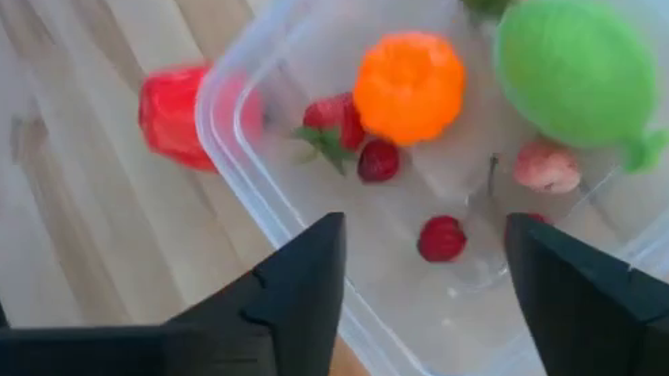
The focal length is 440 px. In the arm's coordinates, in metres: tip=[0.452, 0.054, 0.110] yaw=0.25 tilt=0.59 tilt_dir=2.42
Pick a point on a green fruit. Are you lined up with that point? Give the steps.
Green fruit: at (577, 71)
Where the gripper would land: (500, 220)
Offset right in the picture ≈ 0.036 m
Offset up in the picture ≈ 0.056 m
Picture right, in the arm's axes = (cos(yaw), sin(yaw)) = (cos(0.25), sin(0.25)) = (0.969, 0.247)
Picture up, in the arm's axes = (-sin(yaw), cos(yaw)) = (-0.247, 0.969)
Move = offset right × picture right + offset up × picture up = 0.036 × (0.969, 0.247) + 0.056 × (-0.247, 0.969) = (0.021, 0.063) m
Goal = tip + move = (0.452, 0.054) + (0.021, 0.063) = (0.473, 0.117) m
Distance to move = √(0.021² + 0.063²) = 0.066 m
Lined up (within 0.02 m)? 0.066 ≥ 0.02, so no
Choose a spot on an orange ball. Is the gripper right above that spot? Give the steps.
Orange ball: at (411, 87)
Where the gripper would land: (500, 220)
Offset right in the picture ≈ -0.031 m
Offset up in the picture ≈ 0.057 m
Picture right, in the arm's axes = (cos(yaw), sin(yaw)) = (cos(0.25), sin(0.25)) = (0.969, 0.247)
Picture up, in the arm's axes = (-sin(yaw), cos(yaw)) = (-0.247, 0.969)
Move = offset right × picture right + offset up × picture up = -0.031 × (0.969, 0.247) + 0.057 × (-0.247, 0.969) = (-0.044, 0.048) m
Goal = tip + move = (0.452, 0.054) + (-0.044, 0.048) = (0.408, 0.102) m
Distance to move = √((-0.044)² + 0.048²) = 0.065 m
Lined up (within 0.02 m)? 0.065 ≥ 0.02, so no
